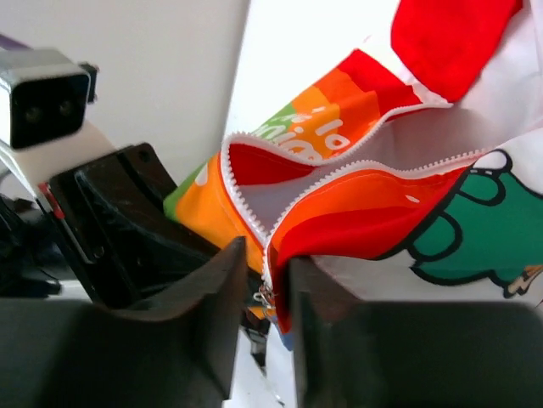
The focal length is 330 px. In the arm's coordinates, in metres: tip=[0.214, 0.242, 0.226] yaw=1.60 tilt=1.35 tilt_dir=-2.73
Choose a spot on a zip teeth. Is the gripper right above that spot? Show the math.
Zip teeth: pixel (254, 212)
Spot straight below the gripper: (505, 263)
Error right in the picture ≈ -0.020 m
Error up in the picture ≈ 0.020 m
Picture right, in the arm's axes = (cos(yaw), sin(yaw)) = (cos(1.60), sin(1.60)) = (-0.029, 1.000)
Picture up, in the arm's axes = (-sin(yaw), cos(yaw)) = (-1.000, -0.029)
Move = error right · picture right + error up · picture up = -0.020 · (-0.029, 1.000) + 0.020 · (-1.000, -0.029) = (-0.019, -0.021) m
Goal = tip + move = (0.214, 0.242) + (-0.019, -0.021) = (0.195, 0.221) m
Distance to move = √((-0.019)² + (-0.021)²) = 0.028 m
Lined up (within 0.02 m)? 0.028 ≥ 0.02, so no
